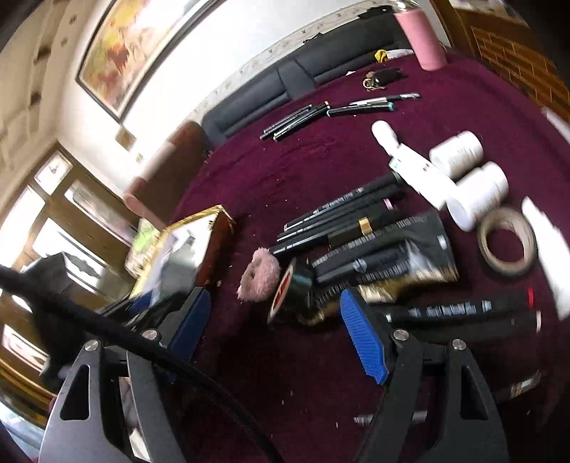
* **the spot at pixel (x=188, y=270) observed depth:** 0.18 metres.
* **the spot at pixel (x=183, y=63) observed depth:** 1.29 metres.
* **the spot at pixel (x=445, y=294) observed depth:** 0.12 metres.
